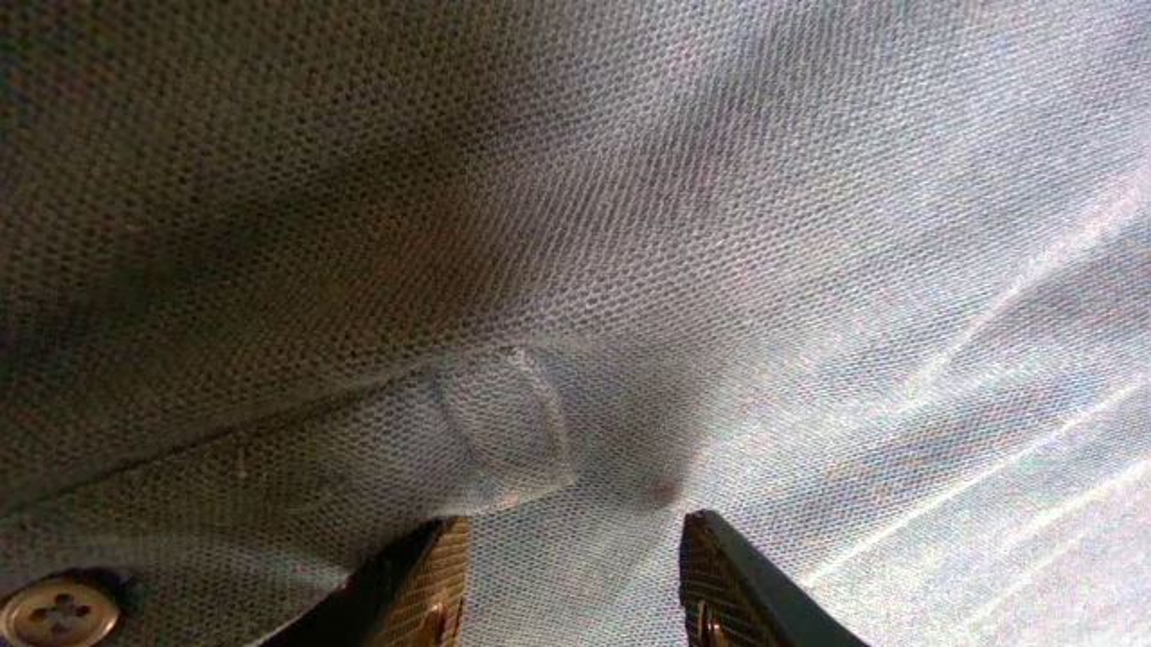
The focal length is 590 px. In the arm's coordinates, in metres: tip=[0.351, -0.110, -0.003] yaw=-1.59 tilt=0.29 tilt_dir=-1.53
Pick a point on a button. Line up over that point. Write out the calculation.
Button: at (62, 608)
Going straight down, the gripper lands at: (562, 504)
Error right in the image ≈ -0.071 m
Error up in the image ≈ 0.003 m
Image right, in the arm's axes = (cos(yaw), sin(yaw)) = (cos(-1.59), sin(-1.59)) = (-0.019, -1.000)
Image up, in the arm's axes = (-sin(yaw), cos(yaw)) = (1.000, -0.019)
Move = error right × image right + error up × image up = -0.071 × (-0.019, -1.000) + 0.003 × (1.000, -0.019) = (0.004, 0.071) m
New position = tip + move = (0.351, -0.110) + (0.004, 0.071) = (0.355, -0.039) m
Length of the move = √(0.004² + 0.071²) = 0.071 m
Lined up to begin with (within 0.02 m)? 0.071 ≥ 0.02, so no
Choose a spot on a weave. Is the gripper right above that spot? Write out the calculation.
Weave: at (718, 214)
Going straight down, the gripper lands at: (562, 504)
Error right in the image ≈ 0.023 m
Error up in the image ≈ 0.049 m
Image right, in the arm's axes = (cos(yaw), sin(yaw)) = (cos(-1.59), sin(-1.59)) = (-0.019, -1.000)
Image up, in the arm's axes = (-sin(yaw), cos(yaw)) = (1.000, -0.019)
Move = error right × image right + error up × image up = 0.023 × (-0.019, -1.000) + 0.049 × (1.000, -0.019) = (0.049, -0.024) m
New position = tip + move = (0.351, -0.110) + (0.049, -0.024) = (0.400, -0.134) m
Length of the move = √(0.049² + (-0.024)²) = 0.055 m
Lined up (within 0.02 m)? 0.055 ≥ 0.02, so no
